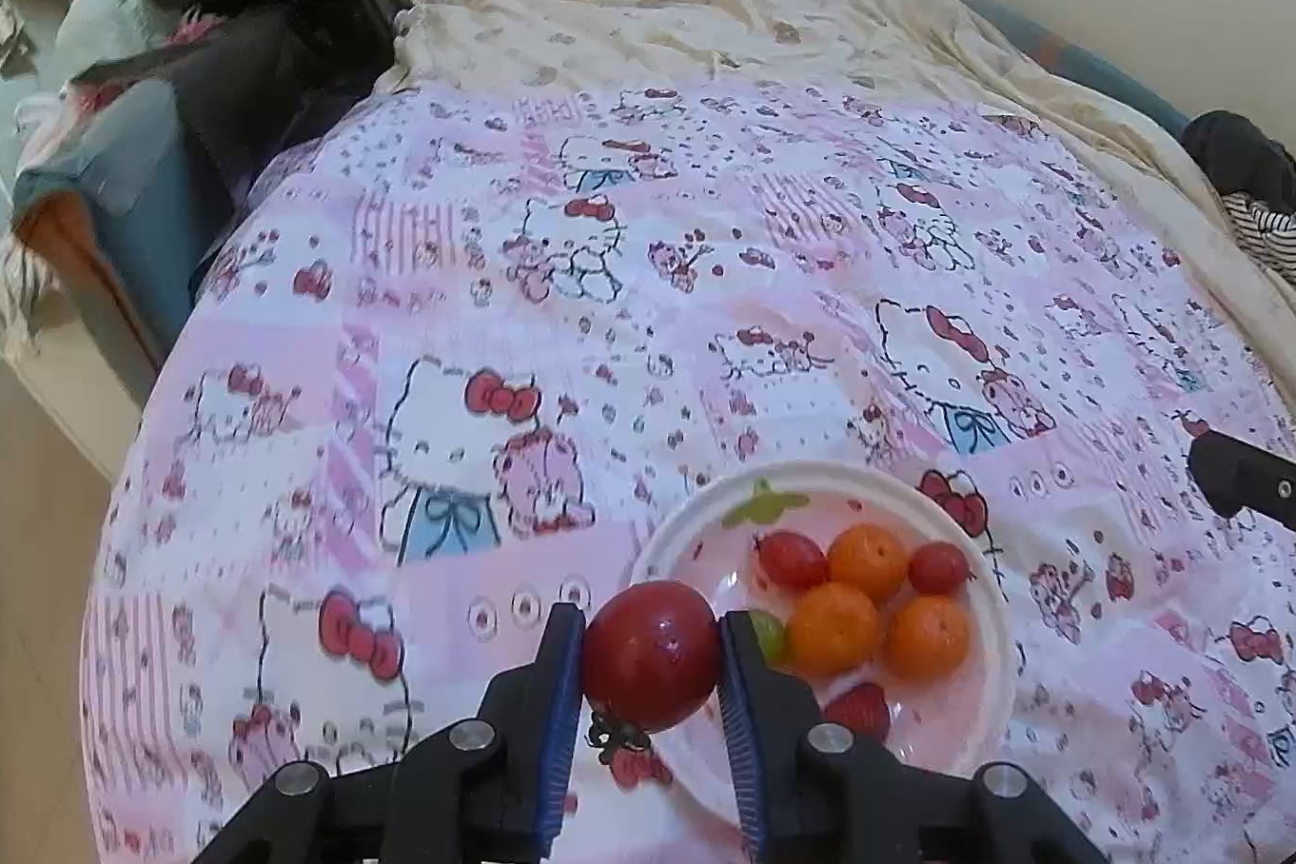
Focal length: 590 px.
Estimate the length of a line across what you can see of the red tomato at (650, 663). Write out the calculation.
Real size ~ 3.0 cm
Edges: (650, 581), (650, 731)
Size in the image = 731 - 581 = 150 px
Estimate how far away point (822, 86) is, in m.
0.713
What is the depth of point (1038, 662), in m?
0.254
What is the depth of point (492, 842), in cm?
6.5
